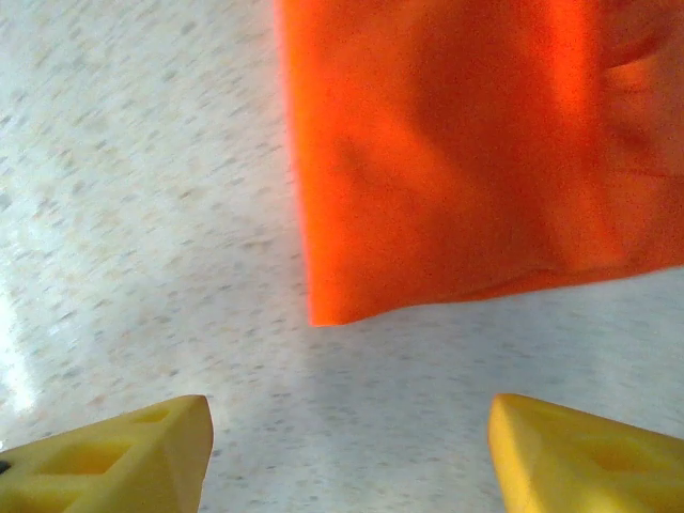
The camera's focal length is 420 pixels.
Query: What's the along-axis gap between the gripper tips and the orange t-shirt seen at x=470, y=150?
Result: About 14.7 cm along the axis.
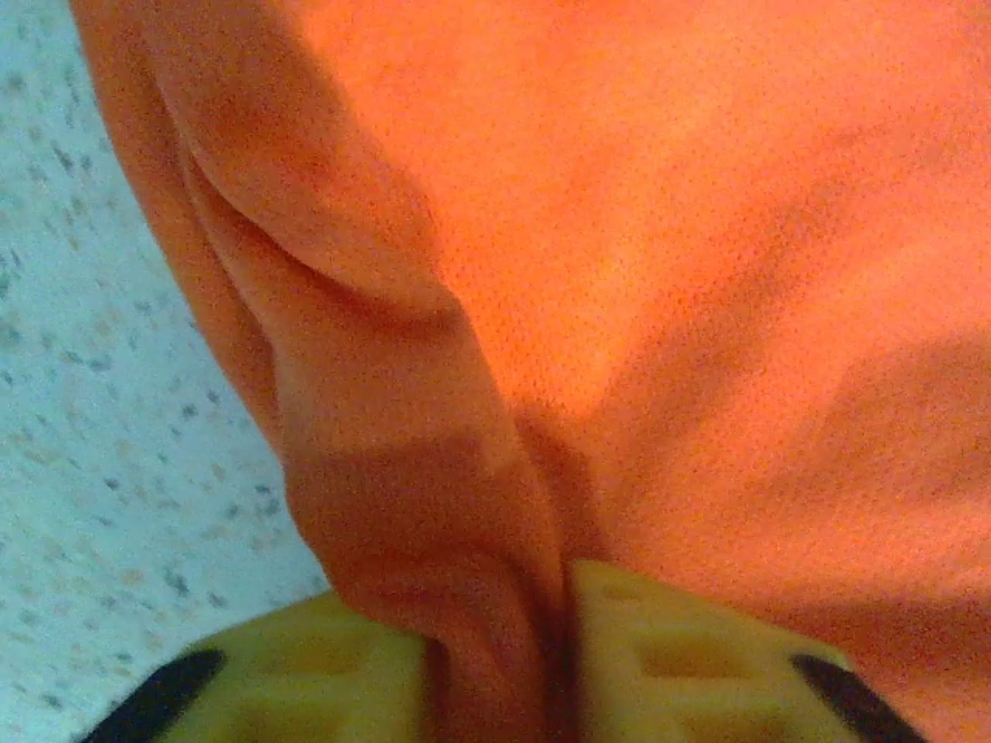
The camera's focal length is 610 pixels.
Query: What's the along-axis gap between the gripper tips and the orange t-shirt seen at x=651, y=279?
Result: About 3.2 cm along the axis.
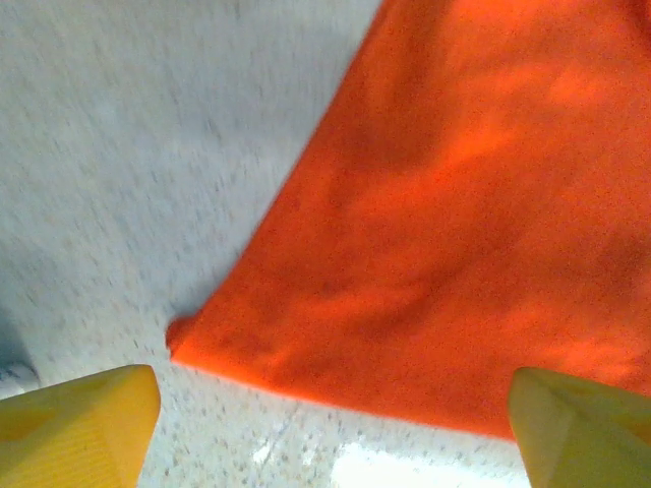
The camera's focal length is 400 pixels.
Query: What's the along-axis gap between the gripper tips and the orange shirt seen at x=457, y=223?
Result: About 14.3 cm along the axis.
